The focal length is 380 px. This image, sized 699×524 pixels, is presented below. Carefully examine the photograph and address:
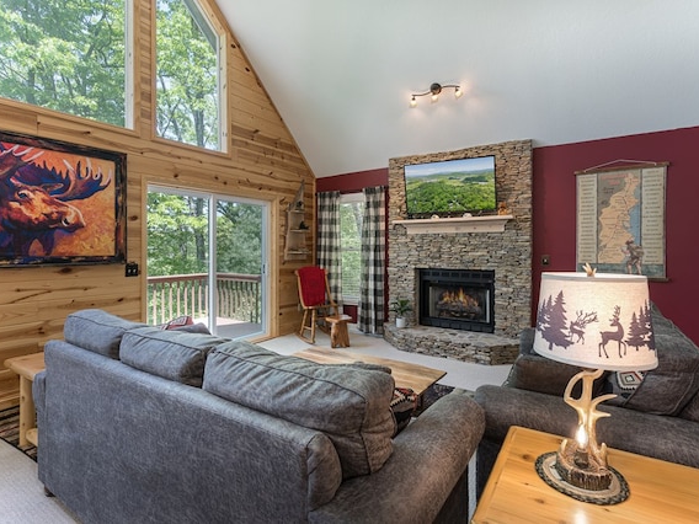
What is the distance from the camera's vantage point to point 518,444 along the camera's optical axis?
136 cm

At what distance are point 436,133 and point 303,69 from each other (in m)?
1.86

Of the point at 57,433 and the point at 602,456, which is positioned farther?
the point at 57,433

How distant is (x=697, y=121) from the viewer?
357 centimetres

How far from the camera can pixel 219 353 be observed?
4.34 ft

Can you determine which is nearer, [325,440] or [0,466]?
[325,440]

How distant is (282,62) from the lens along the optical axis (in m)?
4.82

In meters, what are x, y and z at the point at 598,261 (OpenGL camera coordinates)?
(2.76, 0.01, -4.11)

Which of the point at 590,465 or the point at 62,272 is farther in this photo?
the point at 62,272

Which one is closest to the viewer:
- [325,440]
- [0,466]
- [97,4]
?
[325,440]

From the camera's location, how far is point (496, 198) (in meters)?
4.58

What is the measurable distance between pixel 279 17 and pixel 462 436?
4.76m

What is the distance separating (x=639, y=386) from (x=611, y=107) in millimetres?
3370

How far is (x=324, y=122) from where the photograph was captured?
5.30m

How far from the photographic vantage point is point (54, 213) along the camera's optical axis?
3258mm

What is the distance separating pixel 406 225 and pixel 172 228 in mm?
2959

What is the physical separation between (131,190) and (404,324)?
3568 millimetres

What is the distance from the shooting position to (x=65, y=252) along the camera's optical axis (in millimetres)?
3331

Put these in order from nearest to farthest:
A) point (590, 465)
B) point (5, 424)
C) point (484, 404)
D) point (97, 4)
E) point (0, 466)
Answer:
point (590, 465)
point (484, 404)
point (0, 466)
point (5, 424)
point (97, 4)

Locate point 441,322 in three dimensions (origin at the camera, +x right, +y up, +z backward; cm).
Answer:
(126, -83, -515)

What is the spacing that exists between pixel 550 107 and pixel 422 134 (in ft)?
4.89

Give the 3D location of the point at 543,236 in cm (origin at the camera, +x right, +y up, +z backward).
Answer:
(232, 30, -445)

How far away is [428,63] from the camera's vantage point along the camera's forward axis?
4060mm
